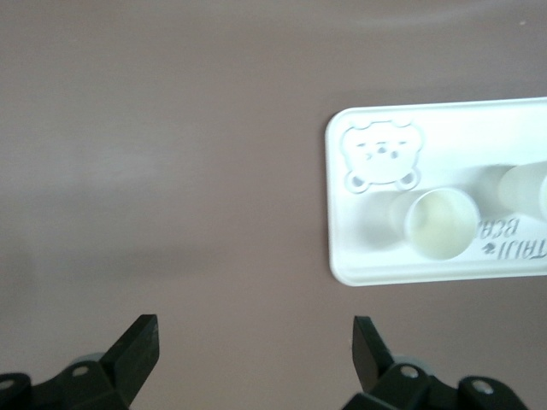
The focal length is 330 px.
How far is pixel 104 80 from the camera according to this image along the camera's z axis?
40.2 centimetres

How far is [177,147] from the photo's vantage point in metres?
0.412

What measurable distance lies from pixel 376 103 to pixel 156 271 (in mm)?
351

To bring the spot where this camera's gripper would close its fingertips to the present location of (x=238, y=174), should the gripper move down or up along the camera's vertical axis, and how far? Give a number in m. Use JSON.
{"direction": "up", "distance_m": 0.105}

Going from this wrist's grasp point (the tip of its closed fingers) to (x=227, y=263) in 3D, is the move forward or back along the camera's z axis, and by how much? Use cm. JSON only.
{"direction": "forward", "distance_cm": 26.7}

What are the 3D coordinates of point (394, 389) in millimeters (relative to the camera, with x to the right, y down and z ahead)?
(35, 53, 96)

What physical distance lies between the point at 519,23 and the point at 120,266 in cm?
57.8

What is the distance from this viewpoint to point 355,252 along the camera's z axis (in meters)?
0.426

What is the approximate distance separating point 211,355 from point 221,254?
14.2cm

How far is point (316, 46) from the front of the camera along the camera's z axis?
397mm

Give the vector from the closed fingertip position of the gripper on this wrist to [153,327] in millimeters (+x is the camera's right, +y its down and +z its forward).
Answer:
(-44, -10, -19)

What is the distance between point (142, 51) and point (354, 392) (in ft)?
1.720

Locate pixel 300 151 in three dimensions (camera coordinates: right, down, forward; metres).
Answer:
(0.030, -0.071, 0.412)

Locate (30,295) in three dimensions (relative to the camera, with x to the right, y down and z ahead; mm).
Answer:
(-328, 115, 438)

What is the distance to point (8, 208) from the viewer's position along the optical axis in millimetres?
423

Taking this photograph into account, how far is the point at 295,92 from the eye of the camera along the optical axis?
0.403m

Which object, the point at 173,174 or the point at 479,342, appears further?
the point at 479,342

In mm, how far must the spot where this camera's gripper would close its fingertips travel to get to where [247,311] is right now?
286

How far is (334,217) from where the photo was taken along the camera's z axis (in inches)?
16.51

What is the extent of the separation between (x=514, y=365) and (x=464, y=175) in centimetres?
27.2

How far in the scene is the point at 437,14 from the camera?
39.2 cm

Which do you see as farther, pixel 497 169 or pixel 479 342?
pixel 479 342

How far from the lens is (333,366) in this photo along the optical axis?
1.472ft

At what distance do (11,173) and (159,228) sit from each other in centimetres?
19.9
